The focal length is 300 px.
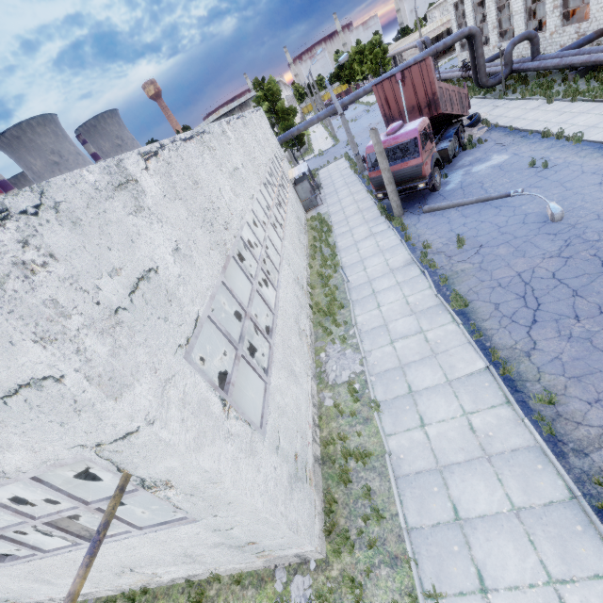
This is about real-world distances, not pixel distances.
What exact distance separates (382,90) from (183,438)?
63.1ft

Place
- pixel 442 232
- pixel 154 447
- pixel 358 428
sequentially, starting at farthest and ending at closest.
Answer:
1. pixel 442 232
2. pixel 358 428
3. pixel 154 447

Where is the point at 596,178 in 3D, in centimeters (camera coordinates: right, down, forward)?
(1108, -461, 1130)

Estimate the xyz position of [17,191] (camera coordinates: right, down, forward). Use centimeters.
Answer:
(-310, -120, 329)

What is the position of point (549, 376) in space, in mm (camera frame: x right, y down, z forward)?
(5725, 1727, 6953)

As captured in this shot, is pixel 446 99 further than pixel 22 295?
Yes

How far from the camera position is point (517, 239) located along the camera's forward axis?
10.8 metres

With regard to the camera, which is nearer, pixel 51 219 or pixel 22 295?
pixel 22 295

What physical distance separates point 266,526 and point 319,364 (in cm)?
577

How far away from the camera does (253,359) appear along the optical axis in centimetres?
1255

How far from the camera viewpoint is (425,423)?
746 cm

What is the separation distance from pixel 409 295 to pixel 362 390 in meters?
4.26

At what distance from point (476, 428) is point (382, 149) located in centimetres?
1252

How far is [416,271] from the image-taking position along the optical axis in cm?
1210

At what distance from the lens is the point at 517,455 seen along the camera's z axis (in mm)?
6121

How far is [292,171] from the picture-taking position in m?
23.3

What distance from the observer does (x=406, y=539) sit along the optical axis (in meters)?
5.82

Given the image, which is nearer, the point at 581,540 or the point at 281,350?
the point at 581,540

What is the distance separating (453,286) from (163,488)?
10073 mm

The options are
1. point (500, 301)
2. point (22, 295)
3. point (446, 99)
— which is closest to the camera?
point (22, 295)

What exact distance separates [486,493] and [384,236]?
11.9 m

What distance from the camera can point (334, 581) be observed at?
5969mm

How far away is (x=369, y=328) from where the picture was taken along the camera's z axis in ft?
35.8
